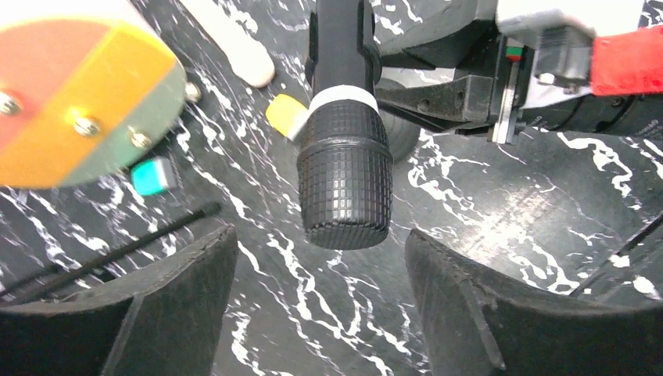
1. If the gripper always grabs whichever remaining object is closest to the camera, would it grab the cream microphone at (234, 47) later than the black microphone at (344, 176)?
Yes
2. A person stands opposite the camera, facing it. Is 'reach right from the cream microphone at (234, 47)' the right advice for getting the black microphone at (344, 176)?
No
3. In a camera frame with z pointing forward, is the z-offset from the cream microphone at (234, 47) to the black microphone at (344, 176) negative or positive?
Negative
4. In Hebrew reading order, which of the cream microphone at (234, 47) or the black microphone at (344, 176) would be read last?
The cream microphone
